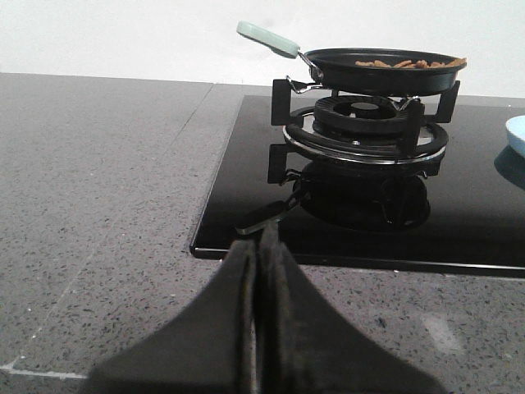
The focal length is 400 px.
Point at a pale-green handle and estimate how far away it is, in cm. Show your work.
Location: (281, 45)
Endpoints: (237, 24), (298, 54)
Span in the image = √((298 - 237)² + (54 - 24)²) = 68 px
Physical span ≈ 6.4 cm
Distance = focal length × physical span / span in the image = 400 × 6.4 / 68 = 37.6 cm
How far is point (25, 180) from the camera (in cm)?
33.9
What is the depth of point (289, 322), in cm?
7.4
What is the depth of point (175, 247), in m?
0.259
